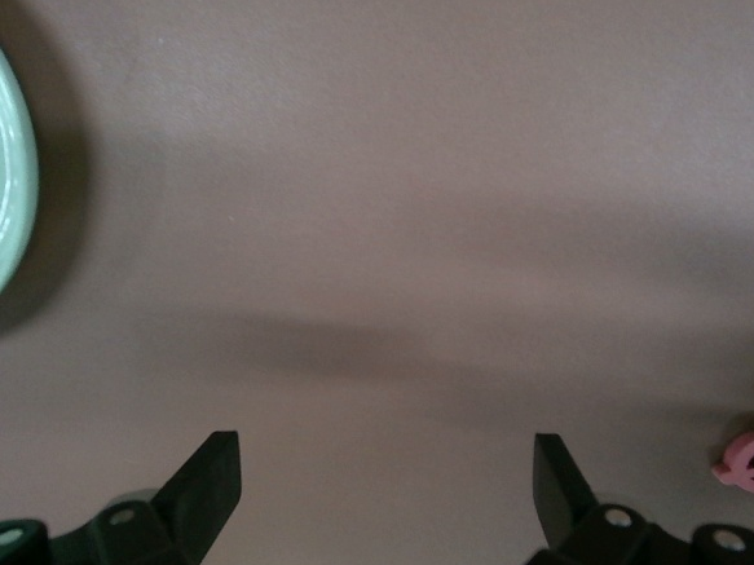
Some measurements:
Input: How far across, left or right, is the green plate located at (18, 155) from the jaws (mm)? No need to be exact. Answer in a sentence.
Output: To be in line with the green plate, the fingertips should slide 152 mm to the left.
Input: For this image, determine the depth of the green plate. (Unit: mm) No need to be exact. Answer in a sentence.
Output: The green plate appears at a camera distance of 203 mm.
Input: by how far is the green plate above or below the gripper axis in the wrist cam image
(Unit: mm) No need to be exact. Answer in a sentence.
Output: The up/down offset of the green plate from the tool axis, in the gripper frame, is 106 mm up.
